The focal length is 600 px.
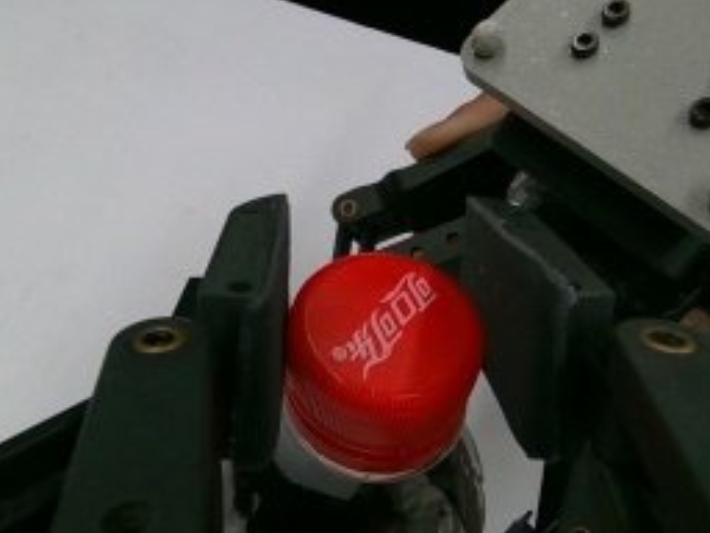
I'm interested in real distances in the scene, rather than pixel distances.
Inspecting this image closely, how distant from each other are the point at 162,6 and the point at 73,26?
6.9cm

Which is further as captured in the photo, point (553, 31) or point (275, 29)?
point (275, 29)

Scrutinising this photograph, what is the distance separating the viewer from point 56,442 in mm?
73

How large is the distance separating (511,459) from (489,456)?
1.1 cm

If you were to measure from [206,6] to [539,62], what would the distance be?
424 mm

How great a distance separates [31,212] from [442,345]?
1.015ft

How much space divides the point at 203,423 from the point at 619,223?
105 mm

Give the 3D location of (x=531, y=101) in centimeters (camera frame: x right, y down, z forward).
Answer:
(3.2, -3.0, 11.0)

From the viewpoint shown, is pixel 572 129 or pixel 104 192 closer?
pixel 572 129

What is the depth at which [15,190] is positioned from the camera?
1.102 feet

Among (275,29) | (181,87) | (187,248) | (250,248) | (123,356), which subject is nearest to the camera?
(123,356)

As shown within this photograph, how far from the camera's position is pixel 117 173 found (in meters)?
0.356

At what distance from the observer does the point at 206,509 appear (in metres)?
0.052

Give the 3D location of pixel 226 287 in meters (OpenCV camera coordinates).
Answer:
(-0.018, 0.003, 0.083)

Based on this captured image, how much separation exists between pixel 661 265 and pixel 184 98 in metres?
0.348

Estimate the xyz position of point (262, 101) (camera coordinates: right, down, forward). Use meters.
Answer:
(-0.065, -0.116, 0.416)

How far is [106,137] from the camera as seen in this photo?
1.217ft

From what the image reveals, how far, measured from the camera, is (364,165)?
39.7cm

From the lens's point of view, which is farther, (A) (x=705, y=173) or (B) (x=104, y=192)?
(B) (x=104, y=192)

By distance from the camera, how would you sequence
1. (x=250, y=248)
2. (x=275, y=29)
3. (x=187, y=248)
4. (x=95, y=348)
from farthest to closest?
1. (x=275, y=29)
2. (x=187, y=248)
3. (x=95, y=348)
4. (x=250, y=248)

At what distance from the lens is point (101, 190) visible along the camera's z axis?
1.138 ft

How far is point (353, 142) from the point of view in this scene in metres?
0.407

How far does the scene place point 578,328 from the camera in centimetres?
8.1
